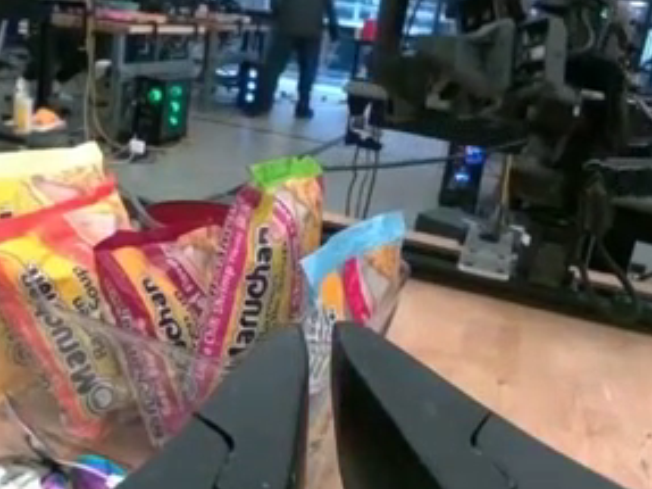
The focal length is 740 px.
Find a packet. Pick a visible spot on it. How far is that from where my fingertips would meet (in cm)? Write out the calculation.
Where the fingertips would meet: pixel (310, 345), depth: about 11.0 cm
Packet: pixel (32, 246), depth: about 41.8 cm
Ahead = object depth - fingertip depth = 41.8 - 11.0 = 30.8 cm
Right of the fingertips: about -12.9 cm
Down from the fingertips: about -0.2 cm
Distance = sqrt(ahead^2 + right^2 + down^2) = sqrt(30.8^2 + (-12.9)^2 + (-0.2)^2) = 33.4 cm
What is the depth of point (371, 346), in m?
0.095
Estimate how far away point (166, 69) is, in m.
5.231
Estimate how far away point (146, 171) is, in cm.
426.9
